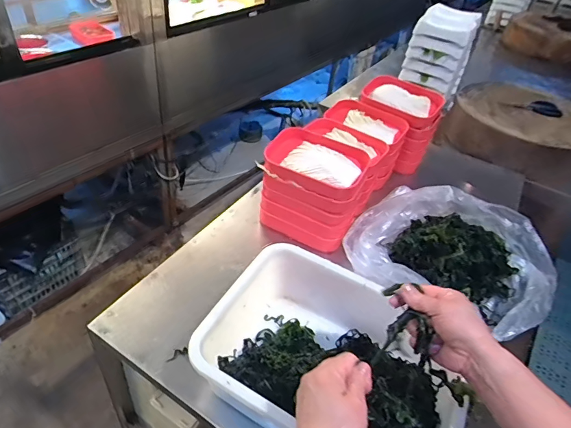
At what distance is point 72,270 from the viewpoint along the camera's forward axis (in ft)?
4.837

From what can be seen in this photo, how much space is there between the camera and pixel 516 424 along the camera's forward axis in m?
0.422

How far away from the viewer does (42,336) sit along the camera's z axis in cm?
136.6

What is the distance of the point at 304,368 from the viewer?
1.633 ft

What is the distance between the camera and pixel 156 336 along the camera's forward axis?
2.080ft

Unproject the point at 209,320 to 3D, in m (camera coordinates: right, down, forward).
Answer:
(-0.104, 0.145, 0.539)

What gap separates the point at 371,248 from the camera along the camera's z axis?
770mm

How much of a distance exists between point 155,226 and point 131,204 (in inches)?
5.89

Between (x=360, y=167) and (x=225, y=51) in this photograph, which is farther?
(x=225, y=51)

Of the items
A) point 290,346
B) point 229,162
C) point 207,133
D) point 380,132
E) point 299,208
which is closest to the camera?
point 290,346

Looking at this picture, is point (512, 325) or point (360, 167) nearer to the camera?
point (512, 325)

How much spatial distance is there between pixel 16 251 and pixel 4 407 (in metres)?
0.489

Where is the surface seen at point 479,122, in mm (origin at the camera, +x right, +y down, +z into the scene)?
(513, -244, 1100)

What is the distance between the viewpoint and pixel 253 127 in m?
2.314

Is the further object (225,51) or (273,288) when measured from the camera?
(225,51)

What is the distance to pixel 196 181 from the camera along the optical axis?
1.983 m

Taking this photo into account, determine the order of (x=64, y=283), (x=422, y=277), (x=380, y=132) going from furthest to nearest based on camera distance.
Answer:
(x=64, y=283), (x=380, y=132), (x=422, y=277)

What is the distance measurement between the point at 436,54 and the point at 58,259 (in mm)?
1393

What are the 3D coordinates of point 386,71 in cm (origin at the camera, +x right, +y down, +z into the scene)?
(38.1, -54.4, 155.7)

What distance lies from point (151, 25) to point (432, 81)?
33.50 inches

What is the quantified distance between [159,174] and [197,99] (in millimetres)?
467

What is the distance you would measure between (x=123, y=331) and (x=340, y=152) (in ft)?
1.630

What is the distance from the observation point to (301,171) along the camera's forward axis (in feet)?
2.441
